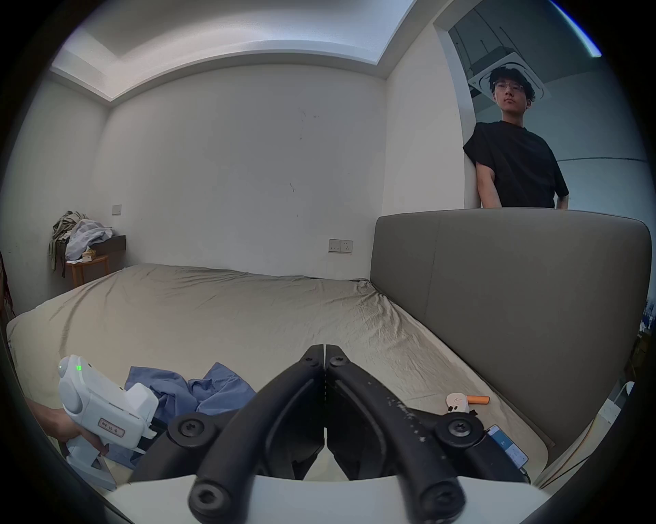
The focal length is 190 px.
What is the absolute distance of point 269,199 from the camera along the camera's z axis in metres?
1.300

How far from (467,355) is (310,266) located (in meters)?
1.145

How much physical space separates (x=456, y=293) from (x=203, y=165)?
1.754 metres

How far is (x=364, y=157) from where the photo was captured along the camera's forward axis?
1324 mm

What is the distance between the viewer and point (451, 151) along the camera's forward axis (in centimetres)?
64.1

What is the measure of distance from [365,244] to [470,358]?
1093 mm

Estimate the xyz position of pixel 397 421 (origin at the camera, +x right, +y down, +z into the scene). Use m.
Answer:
(0.022, 0.051, 0.046)

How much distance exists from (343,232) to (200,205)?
1.115m

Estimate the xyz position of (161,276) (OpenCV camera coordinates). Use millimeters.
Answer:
(-1125, 94, 988)

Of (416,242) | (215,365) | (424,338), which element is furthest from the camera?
(416,242)

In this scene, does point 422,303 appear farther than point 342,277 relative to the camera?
No

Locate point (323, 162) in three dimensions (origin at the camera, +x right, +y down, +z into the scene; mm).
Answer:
(-32, -735, 1298)

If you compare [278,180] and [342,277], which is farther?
[342,277]

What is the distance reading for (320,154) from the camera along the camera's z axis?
1.284 meters

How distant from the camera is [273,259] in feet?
4.511

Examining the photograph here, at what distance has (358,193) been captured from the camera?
4.488 feet

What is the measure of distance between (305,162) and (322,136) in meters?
0.257

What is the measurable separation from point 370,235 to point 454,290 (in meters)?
0.920

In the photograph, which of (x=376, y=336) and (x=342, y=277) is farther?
(x=342, y=277)

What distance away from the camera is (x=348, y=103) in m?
1.222

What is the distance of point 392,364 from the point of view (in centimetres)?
51.6

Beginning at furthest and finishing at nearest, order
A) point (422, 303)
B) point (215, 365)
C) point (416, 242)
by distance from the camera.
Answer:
point (416, 242)
point (422, 303)
point (215, 365)

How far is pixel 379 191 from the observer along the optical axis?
1381 millimetres
